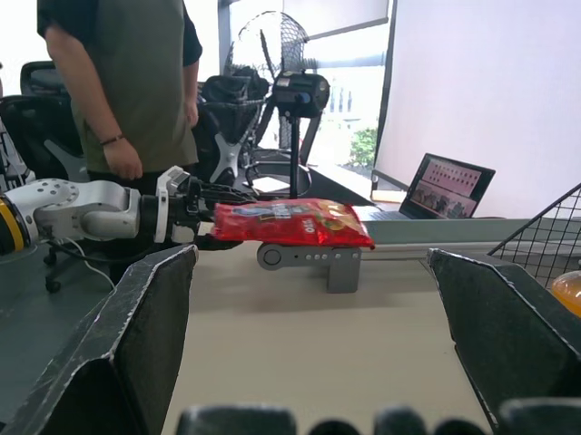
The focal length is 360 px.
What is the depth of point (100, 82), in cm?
93.7
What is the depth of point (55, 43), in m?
0.88
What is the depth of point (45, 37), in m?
0.88
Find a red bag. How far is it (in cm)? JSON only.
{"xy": [303, 222], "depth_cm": 43.9}
